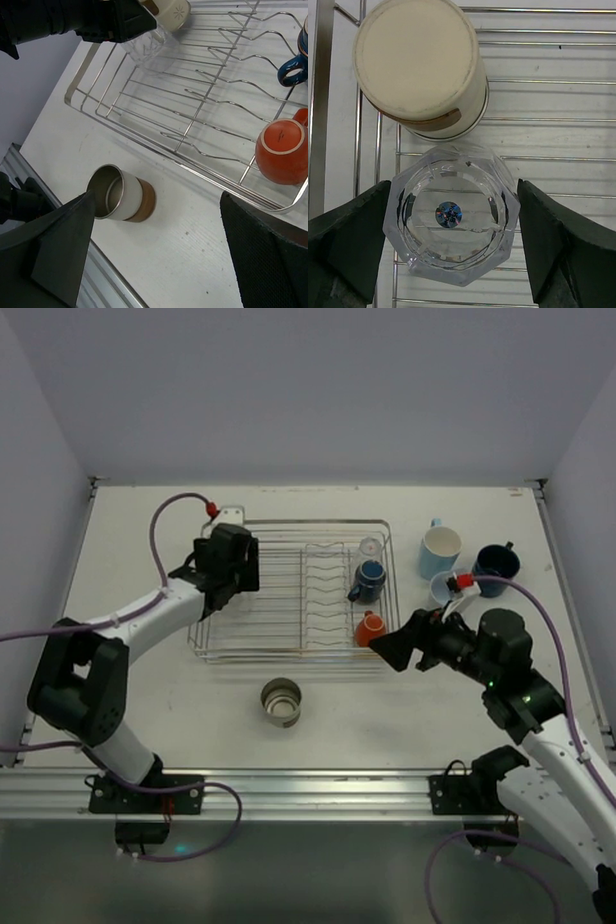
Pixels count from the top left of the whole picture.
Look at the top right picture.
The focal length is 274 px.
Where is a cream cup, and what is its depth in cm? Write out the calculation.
Position in the image: (420, 64)
Endpoints: (358, 84), (479, 52)
Span in the image = sqrt((479 - 358)^2 + (84 - 52)^2) = 125 px
Physical span: about 6.1 cm
Depth = focal length * physical span / span in the image = 274 * 6.1 / 125 = 13.4 cm
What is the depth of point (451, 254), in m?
0.13
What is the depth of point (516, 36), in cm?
24.1
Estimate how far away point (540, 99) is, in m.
0.24
